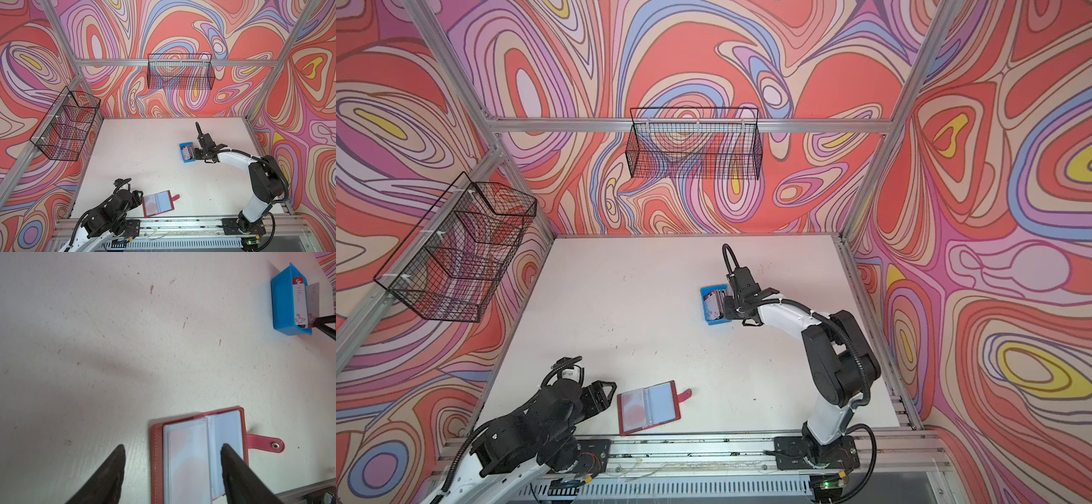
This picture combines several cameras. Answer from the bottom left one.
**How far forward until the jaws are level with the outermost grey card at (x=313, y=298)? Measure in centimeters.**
Roughly 26.9 centimeters.

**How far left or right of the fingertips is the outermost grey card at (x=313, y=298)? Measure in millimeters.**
About 291 millimeters to the right.

